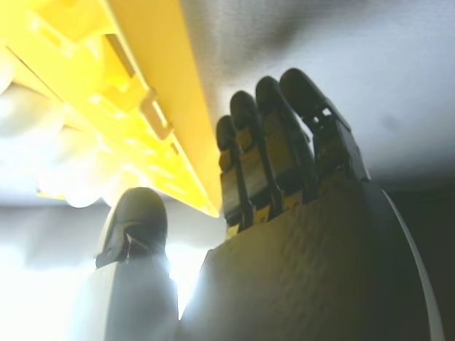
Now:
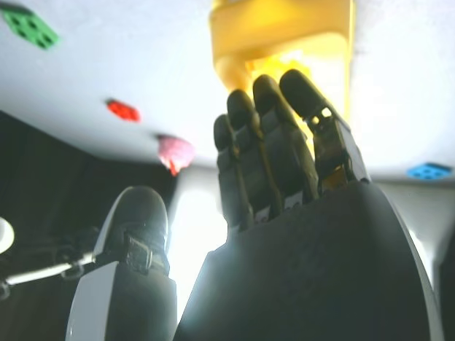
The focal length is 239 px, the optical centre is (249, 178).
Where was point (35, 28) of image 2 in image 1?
out of view
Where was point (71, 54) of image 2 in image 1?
out of view
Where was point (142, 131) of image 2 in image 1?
out of view
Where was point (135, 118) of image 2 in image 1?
out of view
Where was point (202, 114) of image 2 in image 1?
out of view
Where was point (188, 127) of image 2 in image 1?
out of view
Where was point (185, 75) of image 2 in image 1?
out of view
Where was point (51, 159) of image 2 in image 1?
out of view
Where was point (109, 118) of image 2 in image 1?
out of view
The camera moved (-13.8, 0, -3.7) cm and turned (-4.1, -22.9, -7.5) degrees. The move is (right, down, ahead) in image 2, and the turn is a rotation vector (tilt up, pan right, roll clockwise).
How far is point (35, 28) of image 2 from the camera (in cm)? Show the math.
In image 1: out of view, so can't triangulate
Estimated depth ~ 25.3 cm
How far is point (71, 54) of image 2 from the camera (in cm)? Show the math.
In image 1: out of view, so can't triangulate
Estimated depth ~ 29.0 cm
